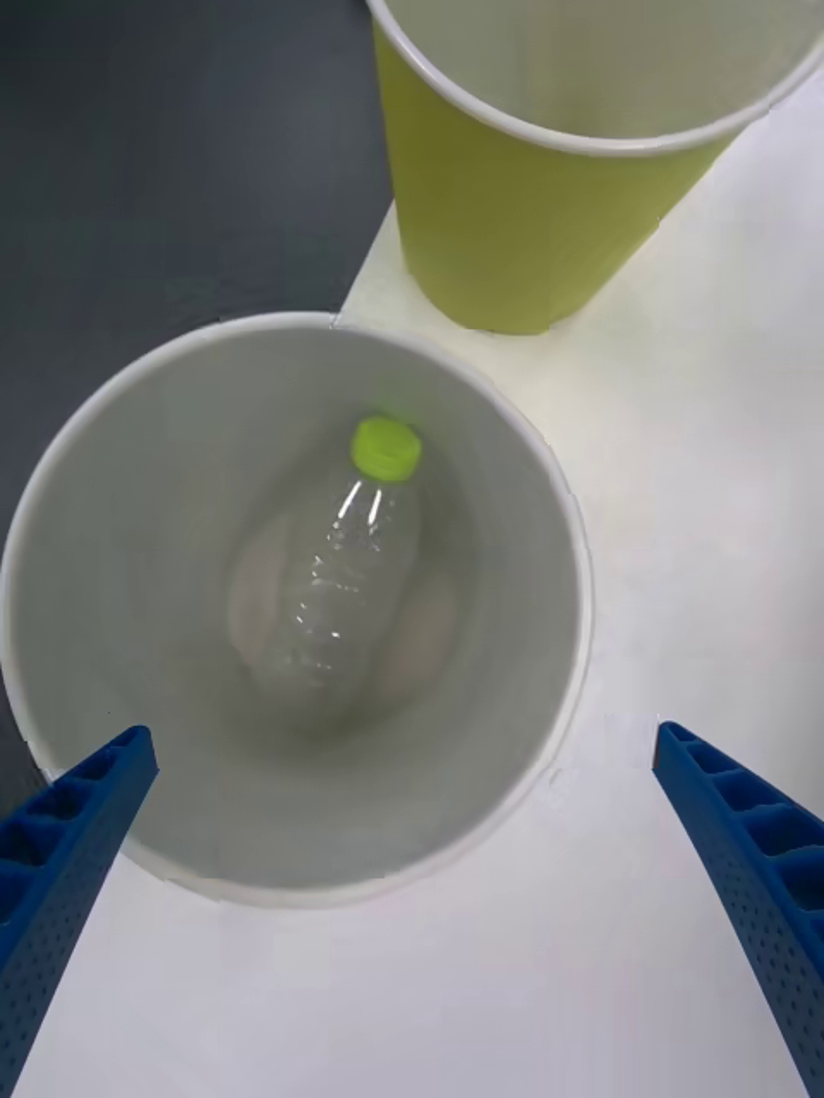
With a close-up lens at one fixed working distance, which of the bottle at column 351, row 558 or the cap at column 378, row 448 would take more scanning to image completely? Format: JSON Answer: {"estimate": "the bottle"}
If only a small patch of counter is free, is the cap at column 378, row 448 the worse one to put there rather than the bottle at column 351, row 558? Format: JSON Answer: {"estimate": "no"}
If a fog effect that thickens with distance were added to this image, which of the bottle at column 351, row 558 or the cap at column 378, row 448 would look more washed out? Format: JSON Answer: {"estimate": "the bottle"}
